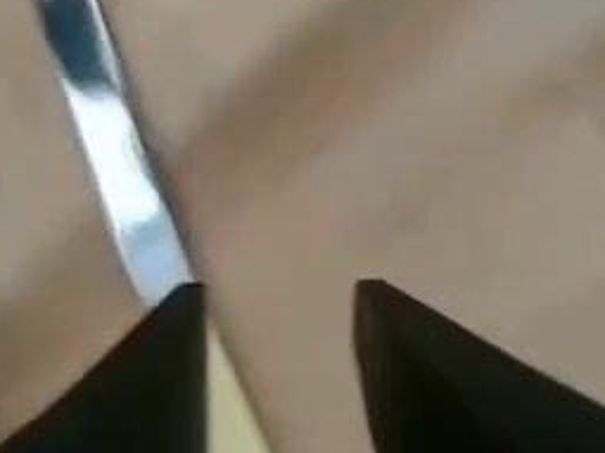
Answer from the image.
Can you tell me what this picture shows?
It is a blurry close-up of a long, narrow, shiny metal item with a pale yellow part, lying on a brown surface, with two dark gripper fingers at the bottom edge.
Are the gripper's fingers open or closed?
Open, with a gap between them
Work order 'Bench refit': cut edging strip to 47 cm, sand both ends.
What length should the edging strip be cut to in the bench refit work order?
The edging strip should be cut to 47 cm.
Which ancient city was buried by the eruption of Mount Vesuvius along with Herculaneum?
Pompeii was buried along with Herculaneum in AD 79.
Please determine how far apart the point at <93, 117> and pixel <53, 36> are.
approx. 2.2 cm
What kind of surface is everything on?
It is a brown, wood-like surface with blurry darker bands.
